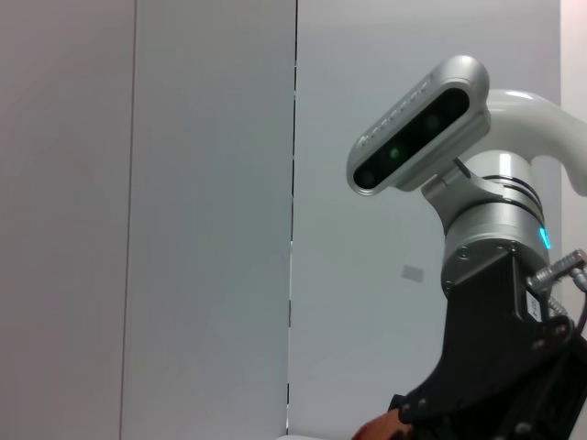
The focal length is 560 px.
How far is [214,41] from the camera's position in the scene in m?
0.71

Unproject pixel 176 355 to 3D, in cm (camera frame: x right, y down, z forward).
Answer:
(-12.7, 15.3, 64.3)

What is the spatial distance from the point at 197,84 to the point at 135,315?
28.5 cm

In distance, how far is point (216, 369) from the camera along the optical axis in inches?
28.40

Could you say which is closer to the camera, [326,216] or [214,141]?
[214,141]

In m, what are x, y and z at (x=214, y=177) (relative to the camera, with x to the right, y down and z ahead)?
(-0.093, -0.057, 0.711)

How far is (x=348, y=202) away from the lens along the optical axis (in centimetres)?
89.5

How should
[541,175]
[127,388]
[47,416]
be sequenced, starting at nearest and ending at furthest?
1. [47,416]
2. [127,388]
3. [541,175]

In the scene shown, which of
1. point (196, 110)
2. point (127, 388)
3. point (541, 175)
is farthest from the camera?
point (541, 175)

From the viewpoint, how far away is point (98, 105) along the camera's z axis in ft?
1.74

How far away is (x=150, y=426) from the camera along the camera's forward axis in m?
0.60

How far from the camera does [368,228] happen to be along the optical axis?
0.88m

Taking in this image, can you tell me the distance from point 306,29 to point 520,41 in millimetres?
331

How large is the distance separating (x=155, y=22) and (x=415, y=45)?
432 mm

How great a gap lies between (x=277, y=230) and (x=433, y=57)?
1.171 feet

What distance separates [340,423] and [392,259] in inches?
10.66

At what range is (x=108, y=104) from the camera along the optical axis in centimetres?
54.2

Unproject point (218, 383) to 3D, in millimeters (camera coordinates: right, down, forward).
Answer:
(-89, 209, 726)

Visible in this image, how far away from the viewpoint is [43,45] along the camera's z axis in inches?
18.62

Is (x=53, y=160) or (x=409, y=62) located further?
(x=409, y=62)

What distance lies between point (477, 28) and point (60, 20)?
0.60 m

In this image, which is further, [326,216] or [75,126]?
[326,216]

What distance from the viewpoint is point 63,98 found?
1.615ft
